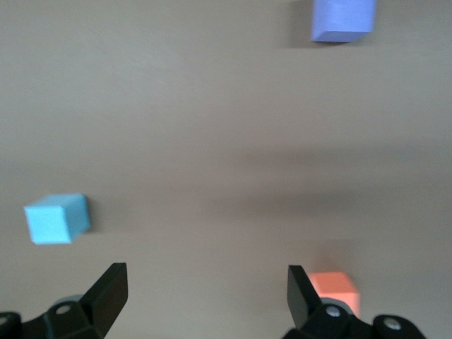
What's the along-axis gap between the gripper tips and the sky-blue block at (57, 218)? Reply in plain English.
The fingertips would come level with the sky-blue block at (57, 218) after a forward move of 9.6 in.
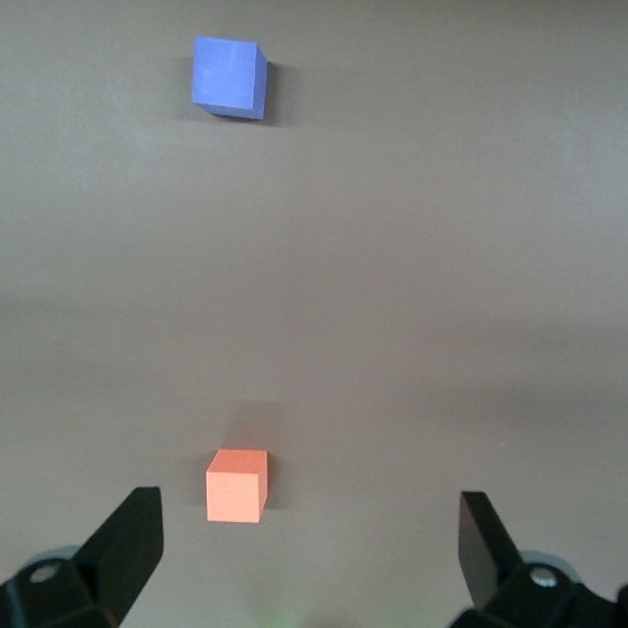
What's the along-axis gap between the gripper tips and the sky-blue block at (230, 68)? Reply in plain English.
The fingertips would come level with the sky-blue block at (230, 68) after a forward move of 13.8 in.
